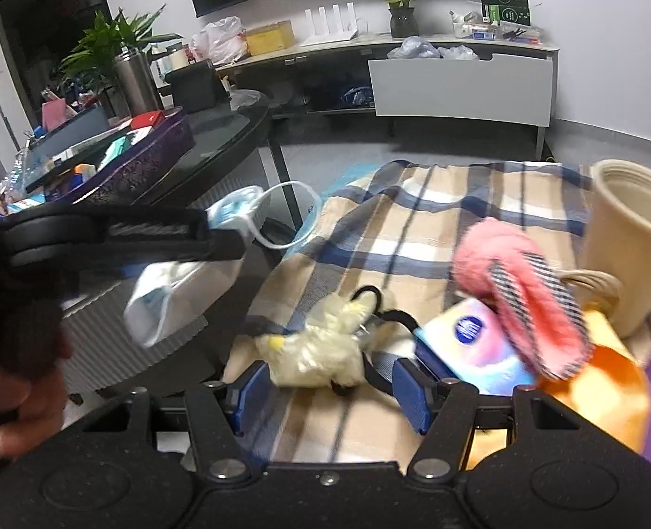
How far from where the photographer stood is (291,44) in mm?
1369

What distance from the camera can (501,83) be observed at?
0.88 m

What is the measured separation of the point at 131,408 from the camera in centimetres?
7.4

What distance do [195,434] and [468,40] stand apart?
124.0 centimetres

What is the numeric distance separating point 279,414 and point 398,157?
3.963 feet

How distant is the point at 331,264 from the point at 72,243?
222 millimetres

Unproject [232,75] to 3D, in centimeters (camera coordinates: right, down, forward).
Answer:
(-39.4, -80.6, 129.6)

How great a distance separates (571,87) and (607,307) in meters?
1.52

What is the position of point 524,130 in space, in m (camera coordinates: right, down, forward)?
(0.855, -0.593, 1.258)

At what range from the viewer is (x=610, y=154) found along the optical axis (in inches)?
42.33

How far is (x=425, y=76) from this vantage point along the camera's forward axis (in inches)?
37.89

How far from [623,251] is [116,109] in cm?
79.1

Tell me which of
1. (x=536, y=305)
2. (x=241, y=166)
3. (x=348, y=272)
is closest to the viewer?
(x=536, y=305)

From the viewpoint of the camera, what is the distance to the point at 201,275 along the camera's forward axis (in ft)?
0.63

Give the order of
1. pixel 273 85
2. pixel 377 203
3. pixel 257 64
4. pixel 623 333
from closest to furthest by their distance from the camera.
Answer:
pixel 623 333, pixel 377 203, pixel 257 64, pixel 273 85

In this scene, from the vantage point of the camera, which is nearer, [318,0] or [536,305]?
[536,305]

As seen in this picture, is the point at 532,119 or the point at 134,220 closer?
the point at 134,220

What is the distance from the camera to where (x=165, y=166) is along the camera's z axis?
1.298 feet

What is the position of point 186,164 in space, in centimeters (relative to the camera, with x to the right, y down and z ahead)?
(-17.9, -13.0, 41.4)

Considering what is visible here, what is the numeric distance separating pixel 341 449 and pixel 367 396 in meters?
0.04

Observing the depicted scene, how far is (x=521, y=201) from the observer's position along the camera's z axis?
316 mm

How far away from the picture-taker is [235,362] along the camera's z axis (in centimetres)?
22.7

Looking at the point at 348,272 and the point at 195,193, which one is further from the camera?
the point at 195,193
